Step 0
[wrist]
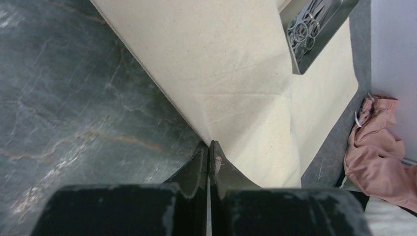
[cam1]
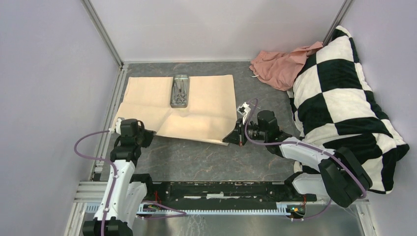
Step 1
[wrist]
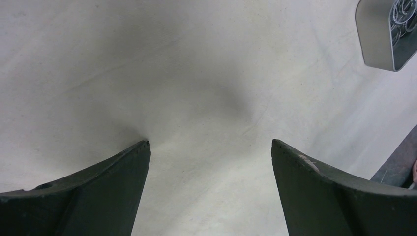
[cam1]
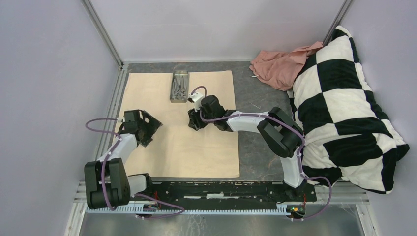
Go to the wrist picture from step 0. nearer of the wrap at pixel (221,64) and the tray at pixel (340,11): wrap
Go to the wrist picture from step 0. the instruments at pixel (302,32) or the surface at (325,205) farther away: instruments at pixel (302,32)
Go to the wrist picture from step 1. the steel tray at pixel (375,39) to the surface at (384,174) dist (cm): 39
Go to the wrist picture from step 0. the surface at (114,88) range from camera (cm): 19
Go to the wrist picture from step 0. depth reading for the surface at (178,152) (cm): 25
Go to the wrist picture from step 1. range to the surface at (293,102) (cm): 21
